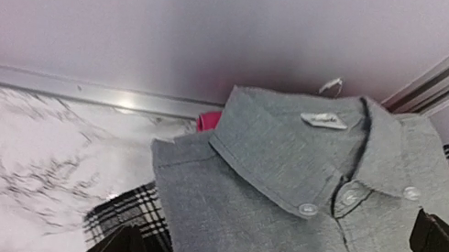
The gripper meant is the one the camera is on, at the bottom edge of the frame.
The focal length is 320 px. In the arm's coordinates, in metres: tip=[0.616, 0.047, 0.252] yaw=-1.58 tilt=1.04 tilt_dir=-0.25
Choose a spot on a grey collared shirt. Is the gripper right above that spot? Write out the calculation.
Grey collared shirt: at (297, 209)
Where the gripper would land: (211, 249)
Gap right in the image ≈ 0.051 m
Gap up in the image ≈ 0.027 m
Image right, in the arm's axes = (cos(yaw), sin(yaw)) = (cos(-1.58), sin(-1.58)) = (-0.009, -1.000)
Image up, in the arm's axes = (-sin(yaw), cos(yaw)) = (1.000, -0.009)
Move = gap right * image right + gap up * image up = 0.051 * (-0.009, -1.000) + 0.027 * (1.000, -0.009) = (0.027, -0.051) m
Target = tip + move = (0.616, 0.047) + (0.027, -0.051) = (0.643, -0.004) m
Distance to move = sqrt(0.027^2 + (-0.051)^2) = 0.058 m
Lined up (within 0.02 m)? 0.058 >= 0.02, so no
